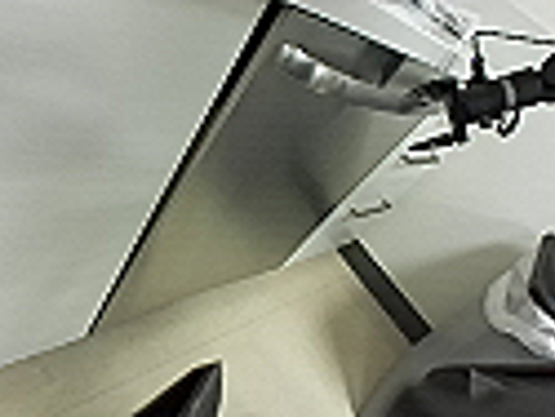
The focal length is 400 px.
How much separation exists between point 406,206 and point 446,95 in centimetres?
86.9

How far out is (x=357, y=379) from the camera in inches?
51.09

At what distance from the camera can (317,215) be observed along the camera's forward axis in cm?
109.8

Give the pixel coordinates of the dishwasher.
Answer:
(273, 184)

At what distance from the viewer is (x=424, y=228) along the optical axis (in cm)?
149.2

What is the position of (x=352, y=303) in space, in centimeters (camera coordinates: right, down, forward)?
(29.3, 37.0, 156.0)

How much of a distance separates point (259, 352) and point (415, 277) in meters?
0.71

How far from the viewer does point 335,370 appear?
127.0cm

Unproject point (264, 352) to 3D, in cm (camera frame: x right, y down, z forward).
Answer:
(-3.8, 42.0, 117.2)

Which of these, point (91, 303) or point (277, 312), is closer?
point (91, 303)

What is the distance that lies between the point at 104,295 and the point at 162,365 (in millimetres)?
316

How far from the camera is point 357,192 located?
116.2cm

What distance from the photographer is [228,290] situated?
1260mm

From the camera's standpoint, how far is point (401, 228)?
1543 millimetres

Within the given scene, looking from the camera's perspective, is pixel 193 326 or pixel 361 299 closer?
pixel 193 326

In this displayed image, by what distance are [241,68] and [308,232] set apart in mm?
772

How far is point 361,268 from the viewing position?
5.478 ft

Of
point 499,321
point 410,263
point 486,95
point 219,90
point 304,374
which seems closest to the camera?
point 219,90
